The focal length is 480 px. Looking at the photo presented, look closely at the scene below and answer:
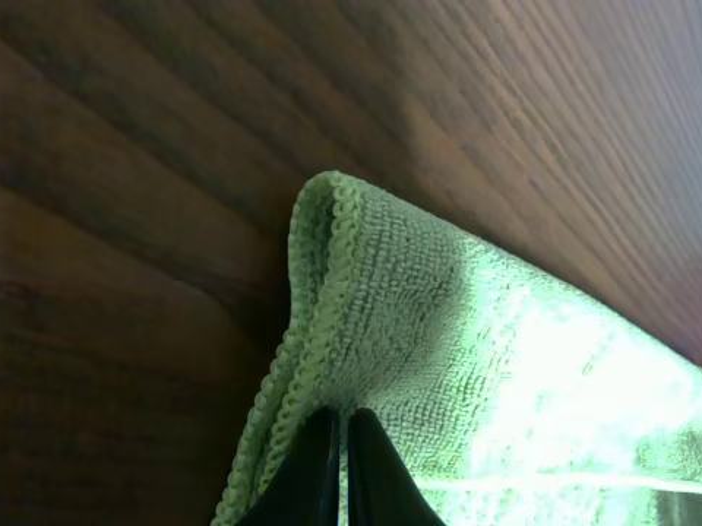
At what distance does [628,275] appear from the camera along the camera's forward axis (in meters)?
0.208

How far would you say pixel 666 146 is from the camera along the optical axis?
218 mm

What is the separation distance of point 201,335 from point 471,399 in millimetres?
77

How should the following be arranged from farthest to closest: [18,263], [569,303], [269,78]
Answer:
[569,303]
[269,78]
[18,263]

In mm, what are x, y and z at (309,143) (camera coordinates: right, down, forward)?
(-8, -23, 92)

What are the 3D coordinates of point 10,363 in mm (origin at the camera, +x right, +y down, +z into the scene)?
(-48, 14, 65)

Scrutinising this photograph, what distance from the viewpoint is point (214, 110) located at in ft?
0.260

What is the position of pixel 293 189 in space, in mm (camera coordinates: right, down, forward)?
(-11, -14, 91)

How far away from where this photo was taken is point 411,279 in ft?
0.337

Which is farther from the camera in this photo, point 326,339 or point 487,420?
point 487,420

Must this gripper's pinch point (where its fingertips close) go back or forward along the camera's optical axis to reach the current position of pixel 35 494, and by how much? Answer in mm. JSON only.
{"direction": "back", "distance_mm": 27}

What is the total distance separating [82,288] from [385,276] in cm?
5.4

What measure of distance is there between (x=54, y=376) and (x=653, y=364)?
203 mm

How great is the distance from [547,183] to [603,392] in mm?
79

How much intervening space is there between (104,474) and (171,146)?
54 mm

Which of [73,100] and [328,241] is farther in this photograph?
[328,241]

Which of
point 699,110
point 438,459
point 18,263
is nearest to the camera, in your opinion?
point 18,263

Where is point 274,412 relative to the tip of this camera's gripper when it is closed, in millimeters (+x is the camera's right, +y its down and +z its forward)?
(-11, -5, -6)

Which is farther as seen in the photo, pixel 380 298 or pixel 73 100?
pixel 380 298

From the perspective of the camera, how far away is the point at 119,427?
0.075 m

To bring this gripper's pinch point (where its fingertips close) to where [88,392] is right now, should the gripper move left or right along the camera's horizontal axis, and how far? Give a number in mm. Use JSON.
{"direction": "left", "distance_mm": 37}

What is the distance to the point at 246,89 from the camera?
0.270 feet

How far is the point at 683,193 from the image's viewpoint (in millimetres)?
241

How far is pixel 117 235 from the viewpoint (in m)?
0.072

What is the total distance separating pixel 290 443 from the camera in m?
0.088

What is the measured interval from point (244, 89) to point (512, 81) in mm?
85

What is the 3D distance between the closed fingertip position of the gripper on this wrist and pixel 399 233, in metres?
0.042
